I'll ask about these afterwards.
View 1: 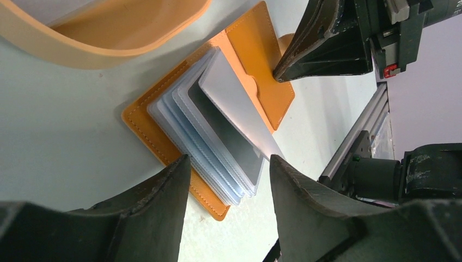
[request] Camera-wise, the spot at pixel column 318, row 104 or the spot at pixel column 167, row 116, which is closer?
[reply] the spot at pixel column 167, row 116
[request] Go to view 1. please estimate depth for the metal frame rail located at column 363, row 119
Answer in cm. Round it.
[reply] 43 cm
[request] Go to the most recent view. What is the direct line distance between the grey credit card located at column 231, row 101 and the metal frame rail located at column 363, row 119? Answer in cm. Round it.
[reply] 37 cm
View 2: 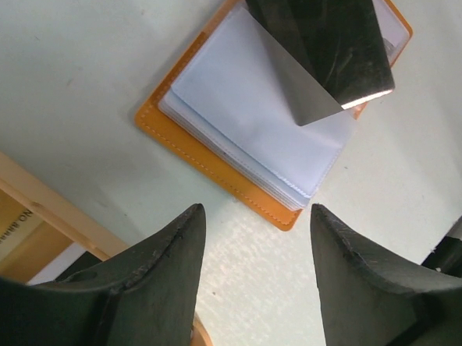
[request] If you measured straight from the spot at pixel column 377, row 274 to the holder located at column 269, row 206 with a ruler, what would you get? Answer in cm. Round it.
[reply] 12 cm
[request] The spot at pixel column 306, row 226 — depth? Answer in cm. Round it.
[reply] 20 cm
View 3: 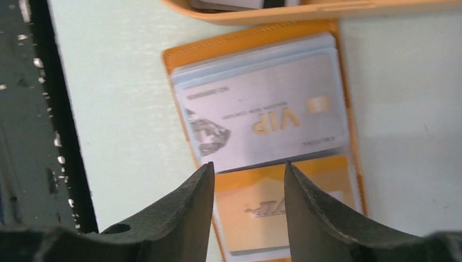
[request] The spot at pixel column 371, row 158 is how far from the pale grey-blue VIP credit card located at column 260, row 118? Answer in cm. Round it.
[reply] 8 cm
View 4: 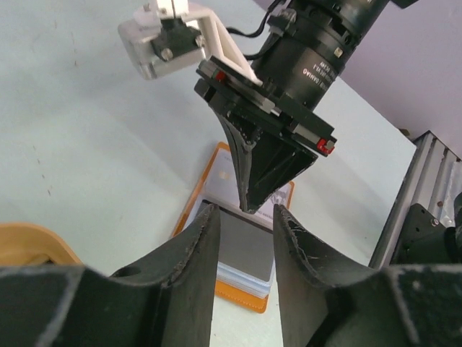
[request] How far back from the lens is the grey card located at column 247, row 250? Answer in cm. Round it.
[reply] 29 cm
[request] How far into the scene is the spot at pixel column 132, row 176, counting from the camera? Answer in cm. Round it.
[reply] 30 cm
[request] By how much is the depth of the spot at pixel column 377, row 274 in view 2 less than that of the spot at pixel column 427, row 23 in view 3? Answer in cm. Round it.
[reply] 9 cm
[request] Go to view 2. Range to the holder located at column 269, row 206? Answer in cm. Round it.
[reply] 19 cm
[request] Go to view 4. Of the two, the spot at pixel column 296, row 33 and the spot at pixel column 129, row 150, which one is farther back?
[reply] the spot at pixel column 129, row 150
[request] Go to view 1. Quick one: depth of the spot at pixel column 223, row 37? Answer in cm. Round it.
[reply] 18 cm
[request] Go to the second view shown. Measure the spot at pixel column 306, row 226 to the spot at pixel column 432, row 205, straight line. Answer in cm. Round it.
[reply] 11 cm
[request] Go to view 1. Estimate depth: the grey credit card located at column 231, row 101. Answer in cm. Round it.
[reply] 15 cm
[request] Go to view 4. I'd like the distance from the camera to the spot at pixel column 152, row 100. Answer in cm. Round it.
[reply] 36 cm
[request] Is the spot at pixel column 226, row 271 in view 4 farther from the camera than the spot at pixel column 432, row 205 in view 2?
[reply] yes
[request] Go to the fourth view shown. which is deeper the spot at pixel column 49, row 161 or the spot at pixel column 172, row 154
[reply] the spot at pixel column 172, row 154
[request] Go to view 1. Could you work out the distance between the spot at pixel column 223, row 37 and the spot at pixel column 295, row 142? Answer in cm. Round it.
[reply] 14 cm
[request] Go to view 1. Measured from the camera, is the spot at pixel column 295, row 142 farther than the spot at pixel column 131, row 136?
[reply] yes
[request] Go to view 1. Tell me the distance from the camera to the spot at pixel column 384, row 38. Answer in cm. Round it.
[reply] 14 cm
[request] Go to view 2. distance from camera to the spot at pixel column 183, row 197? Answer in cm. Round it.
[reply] 18 cm
